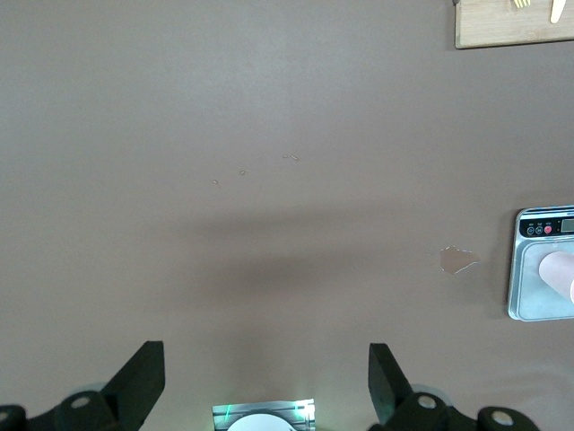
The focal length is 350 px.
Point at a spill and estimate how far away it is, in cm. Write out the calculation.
Position in the image: (455, 259)
Edges: (441, 265), (470, 251)
Span in the image = √((470 - 441)² + (265 - 251)²) = 32 px
Physical span ≈ 5.4 cm
Depth = focal length · physical span / span in the image = 350 · 5.4 / 32 = 59.1 cm
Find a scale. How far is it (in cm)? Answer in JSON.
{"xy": [544, 229], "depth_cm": 57.1}
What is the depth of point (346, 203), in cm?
57.1
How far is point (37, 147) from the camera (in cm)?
53.4
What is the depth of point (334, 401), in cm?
66.7
